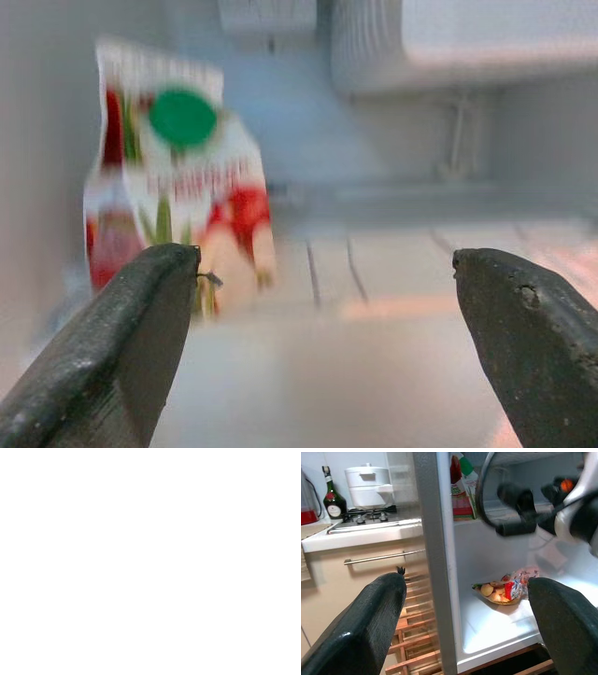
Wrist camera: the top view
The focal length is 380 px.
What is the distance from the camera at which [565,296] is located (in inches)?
2.58

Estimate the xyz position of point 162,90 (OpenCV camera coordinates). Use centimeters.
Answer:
(-5.9, -5.5, 16.0)

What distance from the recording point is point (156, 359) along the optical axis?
0.231 feet

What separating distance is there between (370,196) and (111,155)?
28.3 cm

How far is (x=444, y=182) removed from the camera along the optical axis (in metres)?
0.390

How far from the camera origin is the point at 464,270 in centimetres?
9.4

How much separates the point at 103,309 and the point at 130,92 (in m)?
0.116

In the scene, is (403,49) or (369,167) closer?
(403,49)

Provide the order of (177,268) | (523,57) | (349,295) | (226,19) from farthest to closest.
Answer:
(226,19), (349,295), (523,57), (177,268)

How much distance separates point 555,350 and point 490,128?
14.22 inches

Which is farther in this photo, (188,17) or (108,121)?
(188,17)

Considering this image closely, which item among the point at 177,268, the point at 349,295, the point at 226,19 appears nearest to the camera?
the point at 177,268

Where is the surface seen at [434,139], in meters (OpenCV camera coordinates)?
(0.133, -0.080, 0.379)

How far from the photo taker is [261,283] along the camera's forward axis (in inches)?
7.25

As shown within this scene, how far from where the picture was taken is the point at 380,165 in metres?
0.385

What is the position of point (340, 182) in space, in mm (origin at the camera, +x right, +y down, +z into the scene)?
(41, -38, 389)

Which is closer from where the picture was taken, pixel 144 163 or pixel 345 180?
pixel 144 163

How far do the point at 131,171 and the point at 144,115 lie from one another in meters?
0.024

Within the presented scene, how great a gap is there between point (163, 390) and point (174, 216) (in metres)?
0.098

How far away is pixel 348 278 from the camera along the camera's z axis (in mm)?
227

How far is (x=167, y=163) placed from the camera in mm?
161

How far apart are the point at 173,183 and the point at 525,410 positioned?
14.3 centimetres

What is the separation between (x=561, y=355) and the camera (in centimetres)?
6.2
